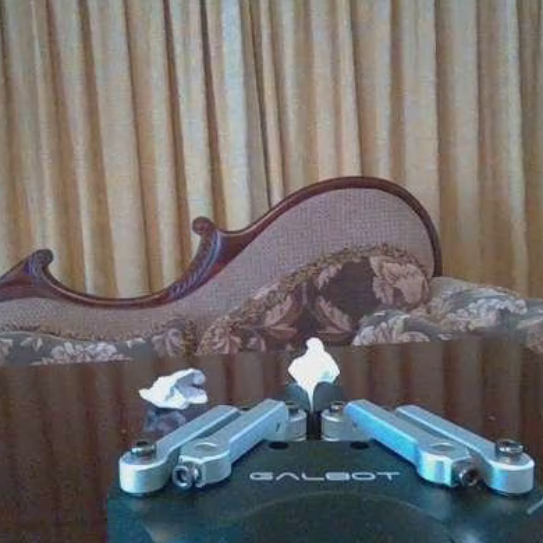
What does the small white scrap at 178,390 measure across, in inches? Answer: ~1.3 inches.
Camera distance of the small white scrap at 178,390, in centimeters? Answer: ~51.7 centimeters.
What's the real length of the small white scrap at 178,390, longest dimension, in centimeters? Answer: ~6.0 centimeters.
